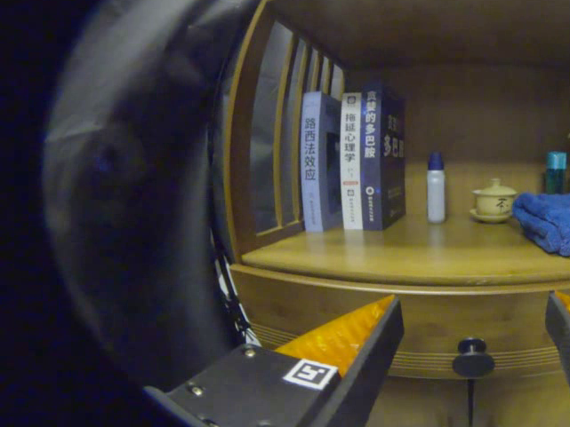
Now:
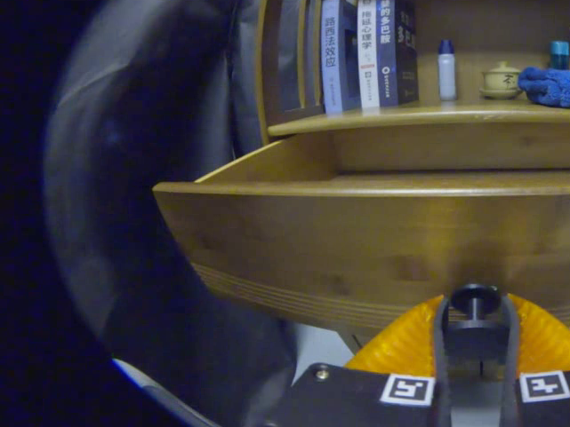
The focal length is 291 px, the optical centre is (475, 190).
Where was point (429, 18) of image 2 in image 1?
[420, 116]
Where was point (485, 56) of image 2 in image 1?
[478, 167]
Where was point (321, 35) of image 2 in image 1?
[300, 138]
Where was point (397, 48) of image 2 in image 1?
[383, 163]
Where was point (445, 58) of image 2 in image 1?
[434, 175]
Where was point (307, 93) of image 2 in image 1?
[284, 202]
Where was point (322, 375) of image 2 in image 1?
on the gripper
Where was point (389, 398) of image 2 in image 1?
on the gripper
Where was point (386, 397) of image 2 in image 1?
on the gripper
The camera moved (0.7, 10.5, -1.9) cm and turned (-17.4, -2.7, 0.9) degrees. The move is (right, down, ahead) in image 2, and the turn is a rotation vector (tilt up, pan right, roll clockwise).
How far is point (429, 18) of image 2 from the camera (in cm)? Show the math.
Match in image 1: (420, 116)
Lens distortion: too large to triangulate
Estimated depth ≈ 53.9 cm
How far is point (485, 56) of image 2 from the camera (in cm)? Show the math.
Match in image 1: (478, 167)
Lens distortion: too large to triangulate
Estimated depth ≈ 58.2 cm
